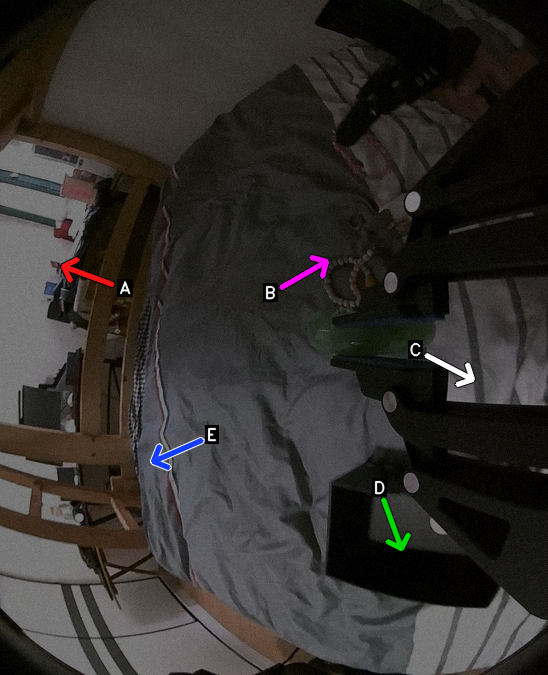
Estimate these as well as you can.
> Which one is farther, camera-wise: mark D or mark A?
Mark A is further away.
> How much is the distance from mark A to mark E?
That's roughly 163.2 centimetres.
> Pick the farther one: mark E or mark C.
Mark E is farther.
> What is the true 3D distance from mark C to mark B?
About 23.1 centimetres, straight-line.
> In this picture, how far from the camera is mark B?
About 33.0 centimetres from the camera.
